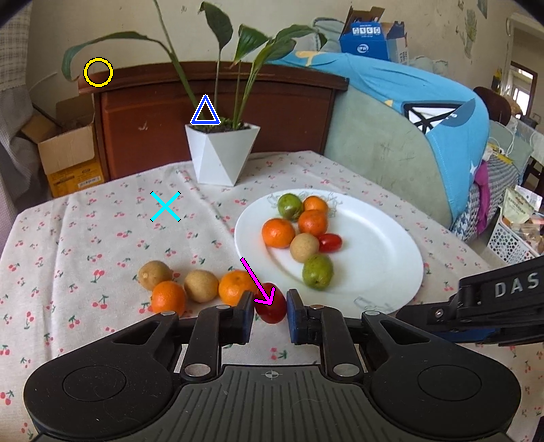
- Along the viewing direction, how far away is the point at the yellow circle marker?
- The estimated depth of the point at the yellow circle marker from the camera is 0.222 m.
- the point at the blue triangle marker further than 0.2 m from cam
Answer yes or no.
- Yes.
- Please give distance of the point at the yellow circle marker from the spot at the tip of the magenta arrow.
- Measured point to point, the point at the yellow circle marker and the spot at the tip of the magenta arrow are 0.349 m apart.
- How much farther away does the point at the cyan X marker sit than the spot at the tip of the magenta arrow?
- Behind the spot at the tip of the magenta arrow, at a greater camera distance, sits the point at the cyan X marker, by 0.158 m.
